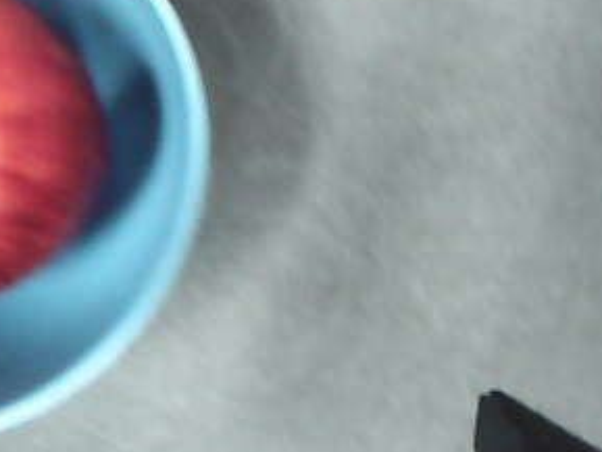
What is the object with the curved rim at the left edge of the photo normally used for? It is normally used for holding or serving food.
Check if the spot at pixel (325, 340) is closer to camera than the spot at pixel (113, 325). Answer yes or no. no
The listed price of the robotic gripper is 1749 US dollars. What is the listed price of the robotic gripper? The listed price of the robotic gripper is 1749 US dollars.
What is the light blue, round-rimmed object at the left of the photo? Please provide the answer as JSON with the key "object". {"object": "bowl"}
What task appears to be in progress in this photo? The gripper appears to be involved in placing a red, rounded item into a container or removing it from one.
